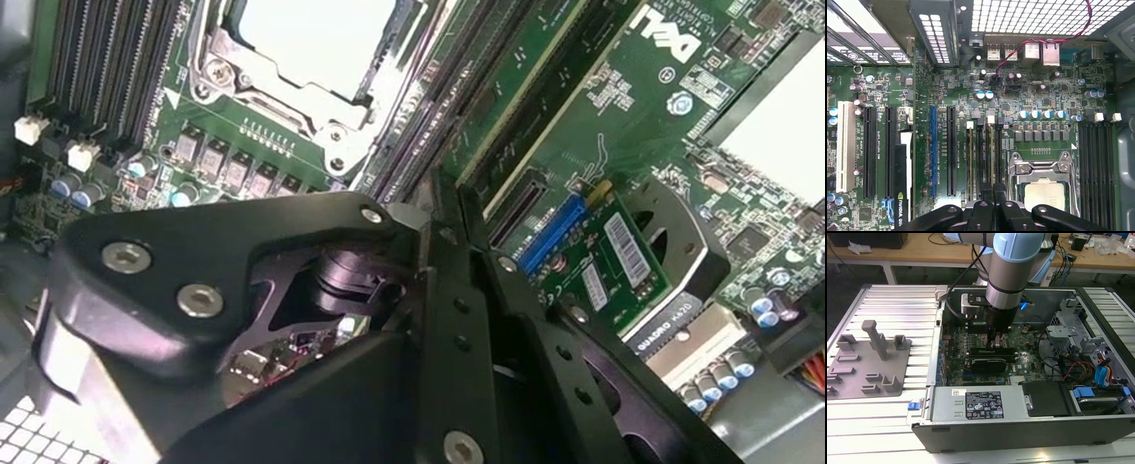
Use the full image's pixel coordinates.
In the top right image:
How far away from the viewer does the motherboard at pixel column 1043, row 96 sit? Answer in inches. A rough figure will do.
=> Close to 8 inches.
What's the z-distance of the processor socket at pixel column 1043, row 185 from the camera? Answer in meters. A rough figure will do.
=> 0.20 meters or so.
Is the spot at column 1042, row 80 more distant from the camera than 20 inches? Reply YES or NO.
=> NO.
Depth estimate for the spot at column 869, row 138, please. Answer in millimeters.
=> Approximately 188 millimeters.
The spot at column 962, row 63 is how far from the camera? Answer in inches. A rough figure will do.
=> Around 8 inches.
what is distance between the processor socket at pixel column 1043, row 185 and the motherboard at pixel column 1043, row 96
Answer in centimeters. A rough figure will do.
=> Best guess: 9 centimeters.
